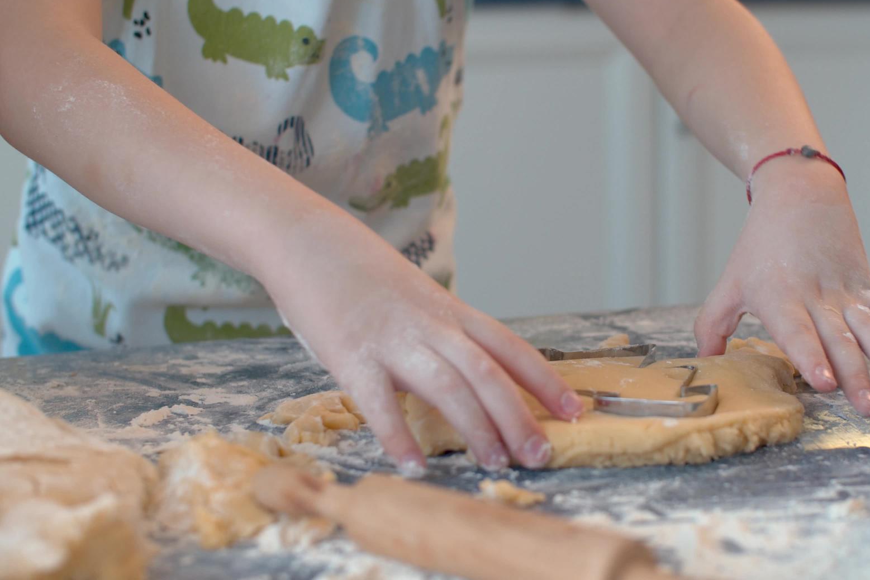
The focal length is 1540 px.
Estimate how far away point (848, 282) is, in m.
0.76
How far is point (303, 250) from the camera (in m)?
0.64
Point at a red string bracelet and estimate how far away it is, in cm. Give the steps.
Position in the image: (789, 153)
Edge pixels: (745, 181), (833, 159)
Apparent size = √((833 − 745)² + (181 − 159)²) = 91 px
Real size ≈ 4.9 cm
Depth = focal length × real size / apparent size = 1540 × 4.9 / 91 = 82.9 cm
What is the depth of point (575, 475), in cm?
64.0
